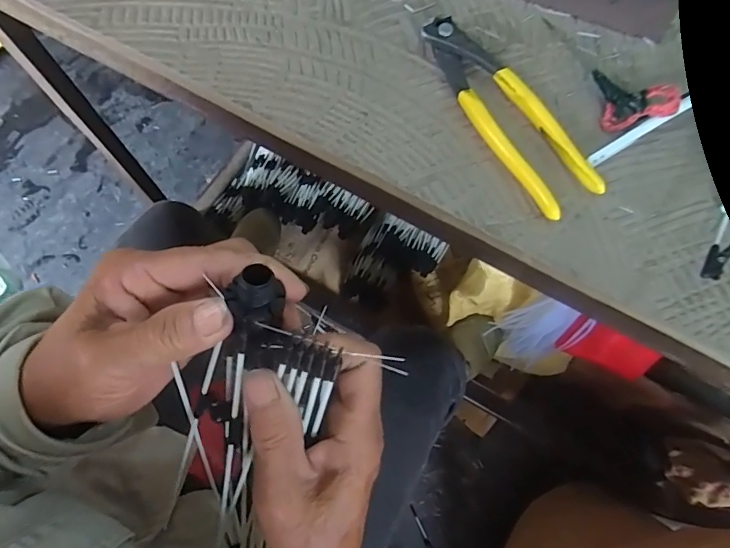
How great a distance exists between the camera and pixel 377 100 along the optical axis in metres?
0.328

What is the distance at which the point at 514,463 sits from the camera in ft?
3.341

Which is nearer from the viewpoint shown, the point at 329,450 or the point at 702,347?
the point at 329,450

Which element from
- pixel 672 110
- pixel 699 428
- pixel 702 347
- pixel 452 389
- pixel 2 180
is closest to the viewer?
pixel 702 347

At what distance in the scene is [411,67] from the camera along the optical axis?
1.115ft

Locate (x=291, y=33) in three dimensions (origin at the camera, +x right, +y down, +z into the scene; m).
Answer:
(-0.053, -0.173, 0.345)

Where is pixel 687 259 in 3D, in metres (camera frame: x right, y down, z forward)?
(0.201, -0.009, 0.298)

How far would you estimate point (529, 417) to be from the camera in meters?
1.034

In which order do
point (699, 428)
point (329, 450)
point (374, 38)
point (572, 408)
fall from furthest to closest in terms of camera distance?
point (572, 408) → point (699, 428) → point (374, 38) → point (329, 450)

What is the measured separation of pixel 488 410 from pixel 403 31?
30.96 inches

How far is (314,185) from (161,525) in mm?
716

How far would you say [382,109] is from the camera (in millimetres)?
326

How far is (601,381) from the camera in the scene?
99.2 centimetres

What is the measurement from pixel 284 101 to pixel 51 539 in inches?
10.72

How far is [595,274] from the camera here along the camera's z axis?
0.947 feet

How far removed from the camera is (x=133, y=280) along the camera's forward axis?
197mm

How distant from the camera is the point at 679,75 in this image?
1.147 ft

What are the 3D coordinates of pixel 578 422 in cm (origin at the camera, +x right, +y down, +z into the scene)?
(44.8, 31.1, 100.4)

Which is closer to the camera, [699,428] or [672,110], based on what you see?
[672,110]

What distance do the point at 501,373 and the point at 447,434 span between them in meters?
0.176

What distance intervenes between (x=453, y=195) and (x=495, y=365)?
772 mm

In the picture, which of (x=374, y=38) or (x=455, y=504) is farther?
(x=455, y=504)

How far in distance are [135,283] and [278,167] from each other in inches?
31.51
